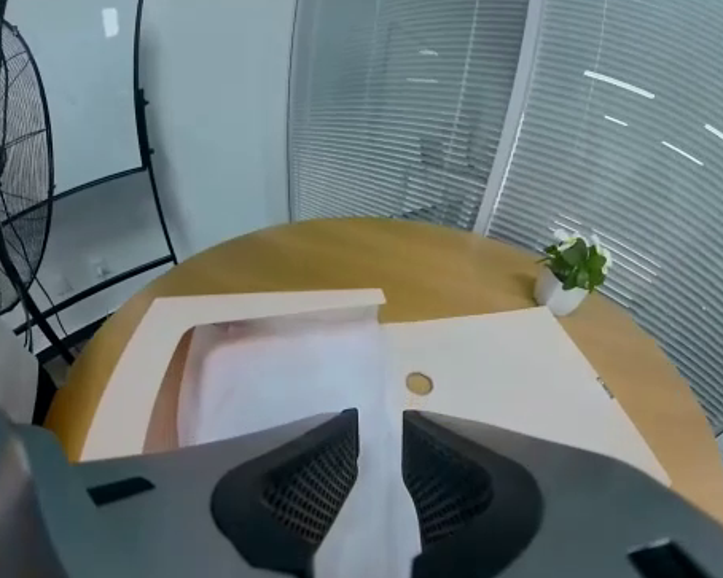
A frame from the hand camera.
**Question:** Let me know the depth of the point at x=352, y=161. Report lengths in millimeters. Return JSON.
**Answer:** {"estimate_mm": 938}

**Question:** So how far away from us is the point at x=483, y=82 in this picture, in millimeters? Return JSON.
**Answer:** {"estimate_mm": 493}

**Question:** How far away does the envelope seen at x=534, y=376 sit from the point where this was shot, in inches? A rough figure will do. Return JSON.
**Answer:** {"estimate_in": 9}

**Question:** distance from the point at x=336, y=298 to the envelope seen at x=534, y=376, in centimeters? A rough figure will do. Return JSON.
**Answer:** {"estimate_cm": 24}

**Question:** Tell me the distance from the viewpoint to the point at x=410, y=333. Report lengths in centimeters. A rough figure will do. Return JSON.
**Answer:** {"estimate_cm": 27}

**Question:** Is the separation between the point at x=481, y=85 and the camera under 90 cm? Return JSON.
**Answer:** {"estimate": true}

